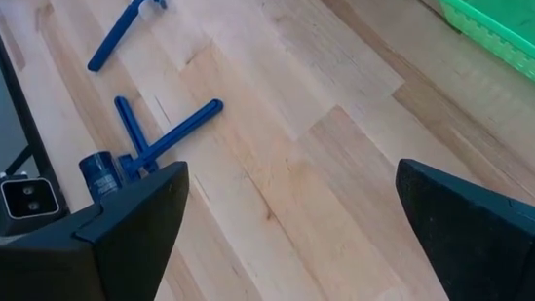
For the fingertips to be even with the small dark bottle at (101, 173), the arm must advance 0.152 m.
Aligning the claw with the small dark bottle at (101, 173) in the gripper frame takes 0.160 m to the left and 0.084 m down.
